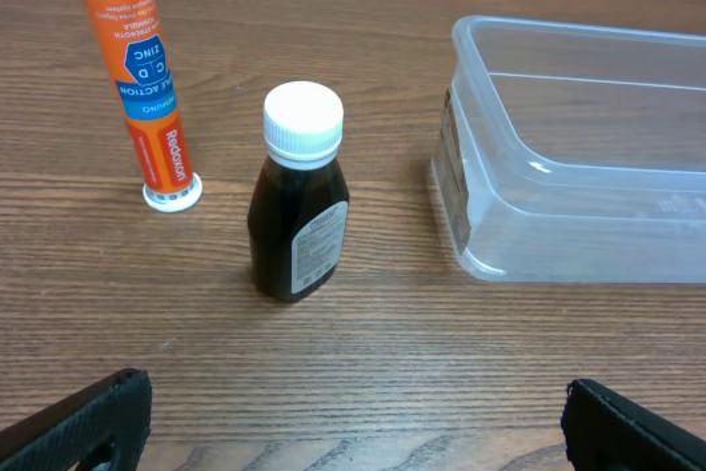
In the wrist camera image, does the orange tube need to be moved right or left to be at the white cap at (303, 108)? Answer: Right
Direction in the image for moving the white cap at (303, 108) to the orange tube? Answer up or down. Answer: Up
